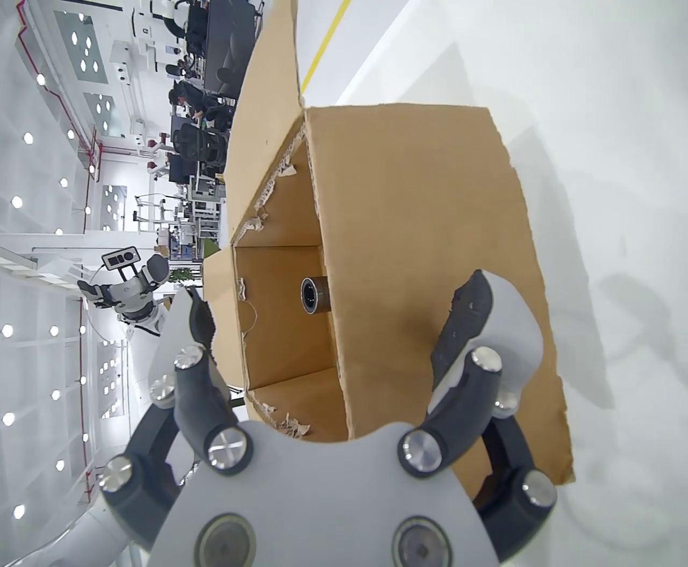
<question>Give me the depth of the cylinder located at 311,296. Report lengths in cm.</question>
<answer>36</answer>
<question>What's the camera's distance to the box wall located at 408,213? Report lengths in cm.</question>
<answer>14</answer>
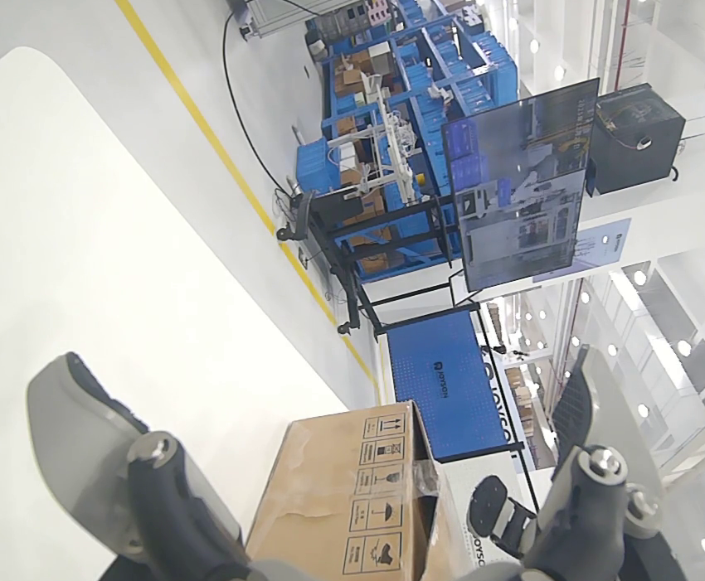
<question>Give me the depth of the bare table located at 46,263. Report lengths in cm.</question>
<answer>25</answer>
<question>What's the camera's distance to the spot at 702,220? Report lengths in cm.</question>
<answer>320</answer>
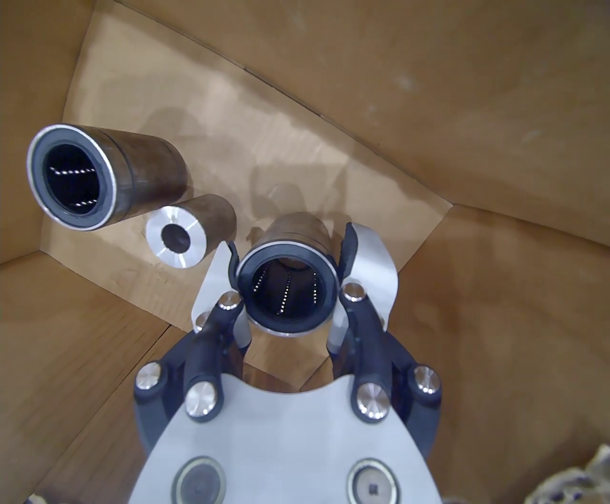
<question>Give me the depth of the larger bearing located at 72,176. Report lengths in cm.</question>
<answer>12</answer>
<question>What's the camera's distance to the dark linear bearing located at 289,286? Report lengths in cm.</question>
<answer>13</answer>
